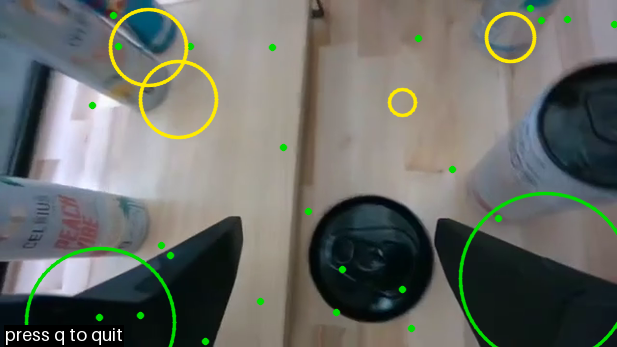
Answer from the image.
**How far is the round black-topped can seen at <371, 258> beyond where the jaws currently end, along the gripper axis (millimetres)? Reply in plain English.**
21 mm.

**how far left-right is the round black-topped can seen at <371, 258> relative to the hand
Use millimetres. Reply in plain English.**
About 16 mm right.

